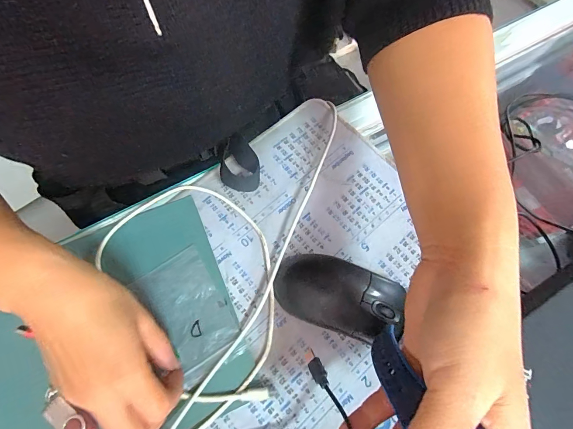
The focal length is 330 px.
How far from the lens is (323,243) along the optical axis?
0.311m

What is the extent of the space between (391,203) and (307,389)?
183mm

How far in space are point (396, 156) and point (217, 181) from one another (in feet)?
0.583

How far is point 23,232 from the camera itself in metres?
0.216

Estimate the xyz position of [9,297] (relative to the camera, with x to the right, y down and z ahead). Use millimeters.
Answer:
(-166, 50, 200)

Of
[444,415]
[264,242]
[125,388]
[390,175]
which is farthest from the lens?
[390,175]

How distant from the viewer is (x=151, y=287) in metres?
0.289

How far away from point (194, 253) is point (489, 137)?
9.39 inches

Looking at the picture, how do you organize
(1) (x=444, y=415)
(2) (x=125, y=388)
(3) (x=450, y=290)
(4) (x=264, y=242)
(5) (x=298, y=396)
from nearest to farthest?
1. (1) (x=444, y=415)
2. (3) (x=450, y=290)
3. (2) (x=125, y=388)
4. (5) (x=298, y=396)
5. (4) (x=264, y=242)

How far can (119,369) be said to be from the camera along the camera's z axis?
20.3 centimetres

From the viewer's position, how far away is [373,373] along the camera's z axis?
0.269 meters

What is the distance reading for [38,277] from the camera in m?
0.203

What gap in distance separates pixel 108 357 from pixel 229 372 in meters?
0.099

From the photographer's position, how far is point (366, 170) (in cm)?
33.8

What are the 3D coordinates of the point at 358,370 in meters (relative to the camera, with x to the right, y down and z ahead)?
(0.059, 0.127, 0.272)

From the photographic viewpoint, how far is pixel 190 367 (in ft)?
0.877

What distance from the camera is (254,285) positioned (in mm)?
295

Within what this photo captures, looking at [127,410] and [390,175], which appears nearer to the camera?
[127,410]

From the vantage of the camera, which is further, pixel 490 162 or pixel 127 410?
pixel 127 410

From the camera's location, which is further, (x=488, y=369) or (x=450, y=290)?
(x=450, y=290)

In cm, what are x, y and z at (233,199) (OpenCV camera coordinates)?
(-5.2, -1.4, 32.5)

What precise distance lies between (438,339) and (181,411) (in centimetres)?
20.3

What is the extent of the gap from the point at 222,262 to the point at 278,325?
2.94 inches
